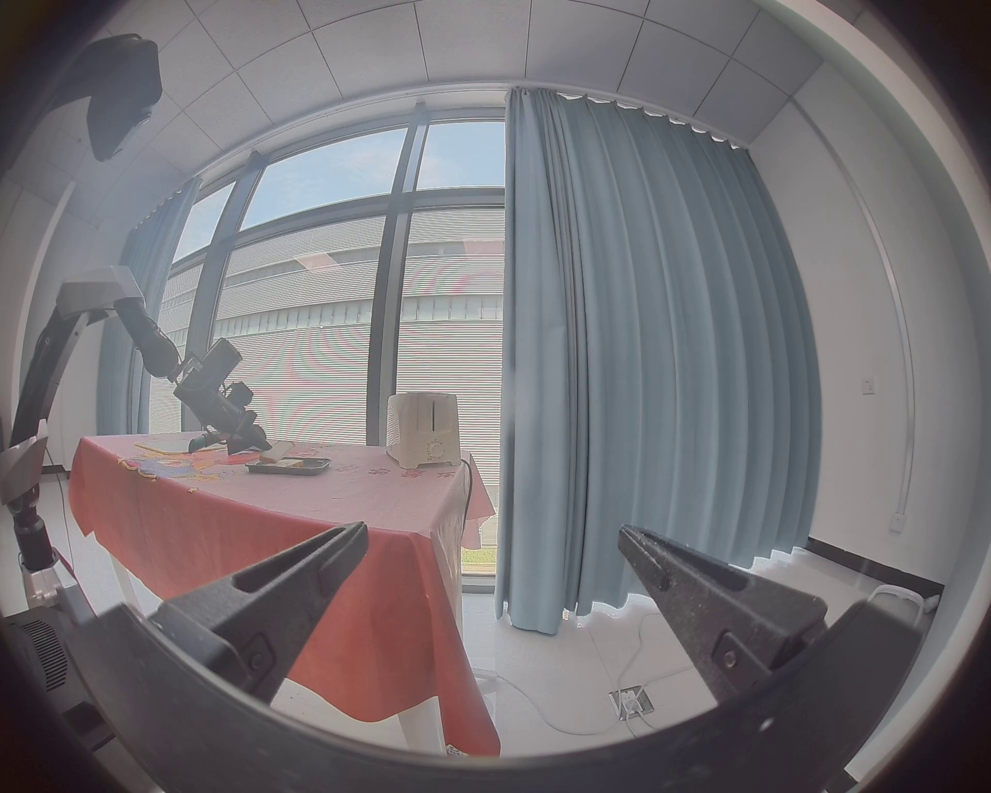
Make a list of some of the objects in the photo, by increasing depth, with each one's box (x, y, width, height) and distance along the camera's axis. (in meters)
1. black tray: [247, 456, 84, 20]; 0.466 m
2. blue curtain: [496, 89, 325, 545]; 0.995 m

